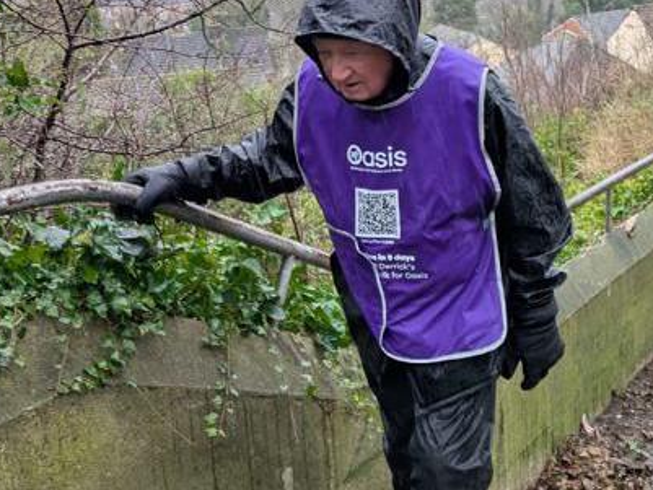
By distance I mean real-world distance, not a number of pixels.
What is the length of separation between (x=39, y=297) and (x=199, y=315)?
21.5 inches

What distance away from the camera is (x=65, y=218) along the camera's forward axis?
2.41m

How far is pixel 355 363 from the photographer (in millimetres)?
3136

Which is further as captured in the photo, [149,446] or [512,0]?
[512,0]

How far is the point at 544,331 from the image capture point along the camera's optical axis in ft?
7.80

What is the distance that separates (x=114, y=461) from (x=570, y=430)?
9.73 feet

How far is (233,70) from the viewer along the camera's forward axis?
17.7 feet

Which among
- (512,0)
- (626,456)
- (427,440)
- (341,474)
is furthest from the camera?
(512,0)

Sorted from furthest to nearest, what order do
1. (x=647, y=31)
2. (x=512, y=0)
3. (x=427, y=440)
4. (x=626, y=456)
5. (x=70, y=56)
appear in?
1. (x=512, y=0)
2. (x=647, y=31)
3. (x=626, y=456)
4. (x=70, y=56)
5. (x=427, y=440)

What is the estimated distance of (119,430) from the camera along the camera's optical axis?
2.25 m

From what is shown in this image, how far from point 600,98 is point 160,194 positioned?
1342cm

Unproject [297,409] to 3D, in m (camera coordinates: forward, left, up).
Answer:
(2.83, 0.09, -0.53)

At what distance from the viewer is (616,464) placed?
14.2 feet

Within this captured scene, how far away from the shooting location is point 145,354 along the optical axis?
2.35 metres

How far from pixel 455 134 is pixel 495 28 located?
14973 mm

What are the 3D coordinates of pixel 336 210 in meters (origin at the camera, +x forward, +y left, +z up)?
(2.28, -0.03, 0.09)

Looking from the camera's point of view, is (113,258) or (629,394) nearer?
(113,258)

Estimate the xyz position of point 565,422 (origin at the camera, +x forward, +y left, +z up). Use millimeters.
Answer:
(4455, -1237, -917)

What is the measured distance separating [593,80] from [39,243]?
45.9 feet

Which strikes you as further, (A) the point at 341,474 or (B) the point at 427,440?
(A) the point at 341,474

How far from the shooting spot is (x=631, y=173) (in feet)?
16.4

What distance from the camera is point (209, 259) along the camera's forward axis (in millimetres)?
2705

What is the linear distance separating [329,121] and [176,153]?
2.28 m
